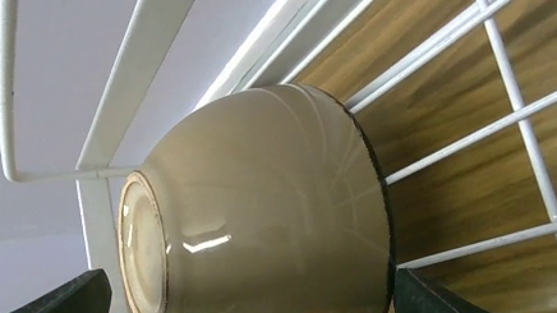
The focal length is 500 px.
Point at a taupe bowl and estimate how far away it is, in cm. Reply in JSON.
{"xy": [267, 242], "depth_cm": 12.9}
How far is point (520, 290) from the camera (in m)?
0.163
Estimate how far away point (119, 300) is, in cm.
22.7
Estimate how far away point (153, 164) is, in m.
0.147
